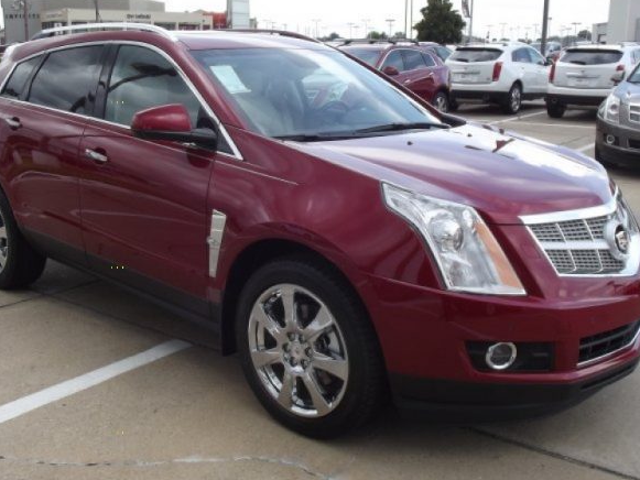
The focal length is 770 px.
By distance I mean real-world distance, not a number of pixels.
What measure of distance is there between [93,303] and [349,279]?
2.61 meters

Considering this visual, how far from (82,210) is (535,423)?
8.65 feet

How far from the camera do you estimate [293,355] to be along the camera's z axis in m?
3.26

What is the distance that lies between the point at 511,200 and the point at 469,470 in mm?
1096

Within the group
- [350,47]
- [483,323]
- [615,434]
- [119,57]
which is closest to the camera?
[483,323]

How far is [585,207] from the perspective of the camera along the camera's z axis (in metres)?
3.19

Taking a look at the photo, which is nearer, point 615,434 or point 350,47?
point 615,434

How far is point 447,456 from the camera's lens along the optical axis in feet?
10.5

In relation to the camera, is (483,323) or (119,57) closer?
(483,323)

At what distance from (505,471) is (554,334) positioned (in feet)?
2.11

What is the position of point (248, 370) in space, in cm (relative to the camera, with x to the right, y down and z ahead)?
(-32, 59, 349)

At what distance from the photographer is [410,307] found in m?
2.86

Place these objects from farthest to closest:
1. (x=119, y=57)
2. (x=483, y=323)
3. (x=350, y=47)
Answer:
(x=350, y=47) > (x=119, y=57) > (x=483, y=323)

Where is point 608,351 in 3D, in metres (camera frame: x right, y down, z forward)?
(1.16, 0.45, 3.08)

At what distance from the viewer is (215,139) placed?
356 centimetres

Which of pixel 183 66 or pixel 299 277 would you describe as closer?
pixel 299 277

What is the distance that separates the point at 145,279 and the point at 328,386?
1292 mm

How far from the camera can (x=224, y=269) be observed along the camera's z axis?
136 inches

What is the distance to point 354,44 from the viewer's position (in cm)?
1575

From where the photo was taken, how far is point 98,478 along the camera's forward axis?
304 centimetres

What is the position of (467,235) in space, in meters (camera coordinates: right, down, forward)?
(0.56, -0.02, 2.90)

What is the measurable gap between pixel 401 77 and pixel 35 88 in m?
11.0

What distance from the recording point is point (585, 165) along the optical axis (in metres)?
3.77
